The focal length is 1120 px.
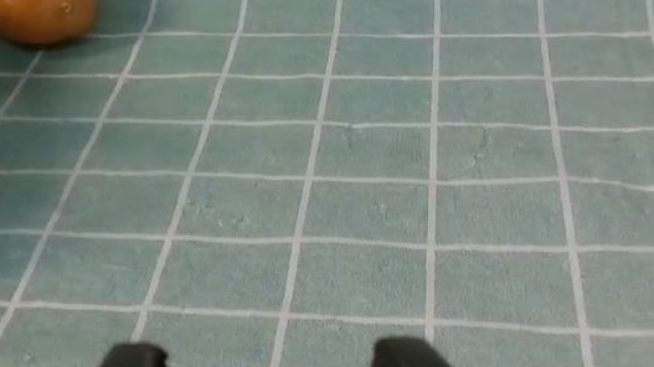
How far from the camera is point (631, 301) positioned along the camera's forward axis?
1.219 ft

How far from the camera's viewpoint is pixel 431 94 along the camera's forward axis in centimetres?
48.3

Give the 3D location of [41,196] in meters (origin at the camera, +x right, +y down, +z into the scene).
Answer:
(-0.114, 0.005, 0.444)

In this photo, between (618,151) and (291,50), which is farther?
(291,50)

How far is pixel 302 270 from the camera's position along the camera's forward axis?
39.8 cm

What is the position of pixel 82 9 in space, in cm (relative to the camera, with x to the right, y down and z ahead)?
(-11.8, -8.4, 53.2)

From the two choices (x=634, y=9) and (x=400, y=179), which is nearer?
(x=400, y=179)

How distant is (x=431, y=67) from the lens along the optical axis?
0.50 m

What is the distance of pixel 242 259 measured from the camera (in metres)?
0.41

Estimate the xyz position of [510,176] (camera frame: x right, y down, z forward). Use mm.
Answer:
(69, -3, 432)

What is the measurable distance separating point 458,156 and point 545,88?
59 millimetres

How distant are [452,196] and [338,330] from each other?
81 millimetres

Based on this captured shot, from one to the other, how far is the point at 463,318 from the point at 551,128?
0.378ft

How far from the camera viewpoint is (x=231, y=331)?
1.229ft

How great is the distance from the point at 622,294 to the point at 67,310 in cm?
18.5

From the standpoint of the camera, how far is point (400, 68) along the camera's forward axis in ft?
1.65

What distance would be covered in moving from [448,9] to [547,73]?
0.07 metres

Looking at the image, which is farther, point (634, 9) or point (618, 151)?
point (634, 9)

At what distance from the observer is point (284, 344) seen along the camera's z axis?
368mm

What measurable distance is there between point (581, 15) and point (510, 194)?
14.0 centimetres

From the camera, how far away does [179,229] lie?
422 mm
